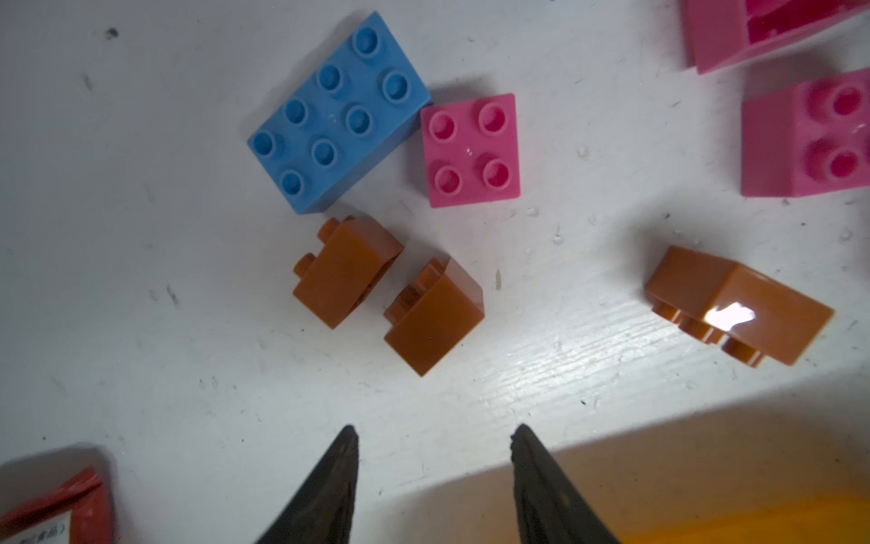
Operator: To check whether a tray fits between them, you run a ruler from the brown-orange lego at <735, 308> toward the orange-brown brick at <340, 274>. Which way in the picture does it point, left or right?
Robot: left
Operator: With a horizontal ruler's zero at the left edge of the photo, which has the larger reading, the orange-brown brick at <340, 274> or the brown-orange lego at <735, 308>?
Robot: the brown-orange lego
